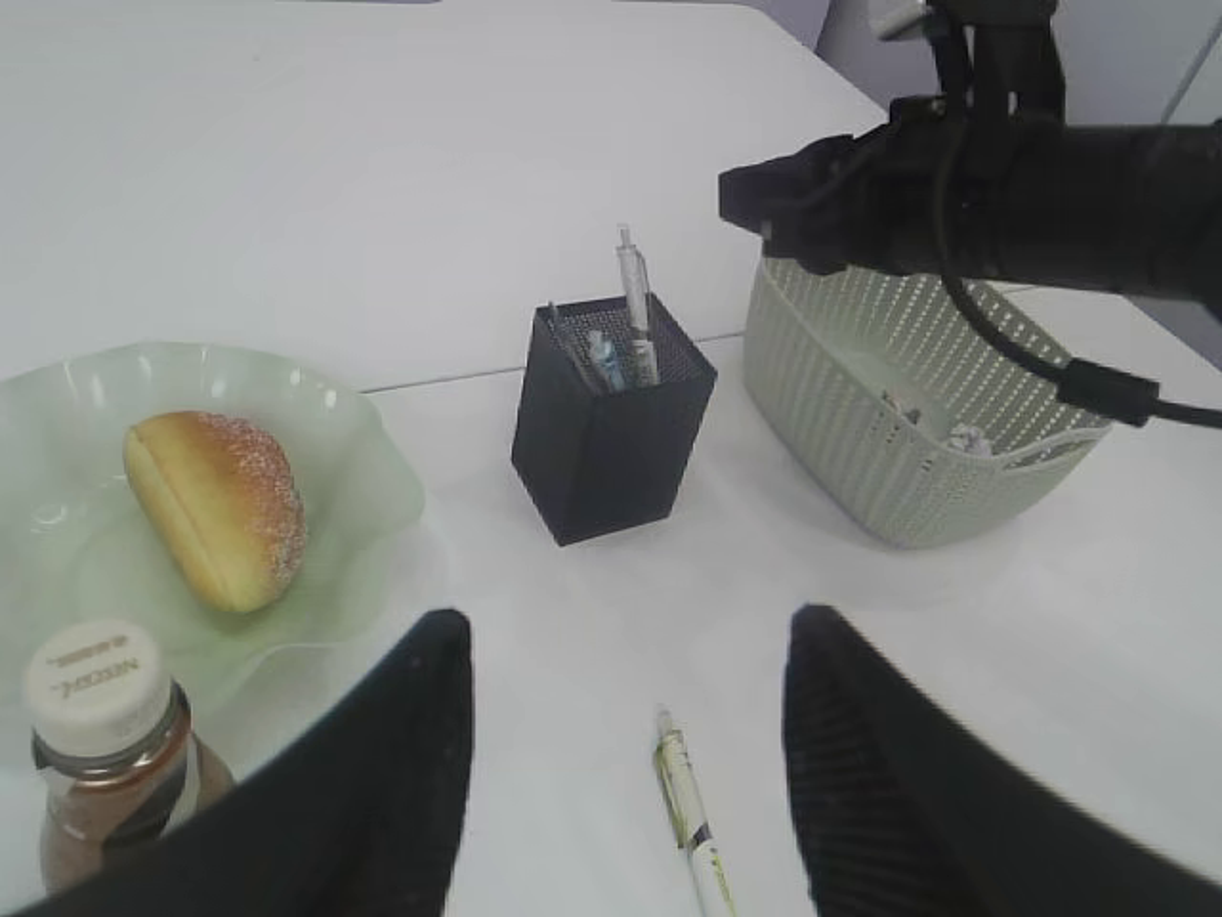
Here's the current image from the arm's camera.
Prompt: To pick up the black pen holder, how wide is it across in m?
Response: 0.096 metres

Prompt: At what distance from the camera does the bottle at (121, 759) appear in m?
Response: 0.241 metres

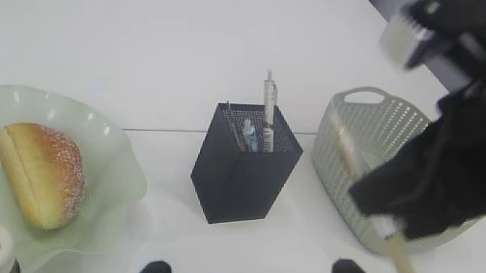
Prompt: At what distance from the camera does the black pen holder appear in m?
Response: 0.466 metres

